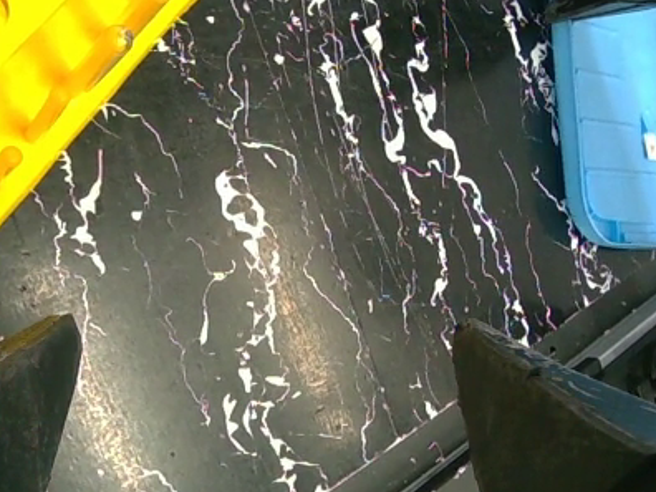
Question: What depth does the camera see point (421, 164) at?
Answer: 460 millimeters.

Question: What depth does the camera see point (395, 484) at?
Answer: 430 millimeters.

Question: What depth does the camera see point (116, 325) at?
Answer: 327 millimeters.

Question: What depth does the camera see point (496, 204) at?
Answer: 500 millimeters.

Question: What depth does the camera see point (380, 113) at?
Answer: 442 millimeters.

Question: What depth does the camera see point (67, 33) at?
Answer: 311 millimeters.

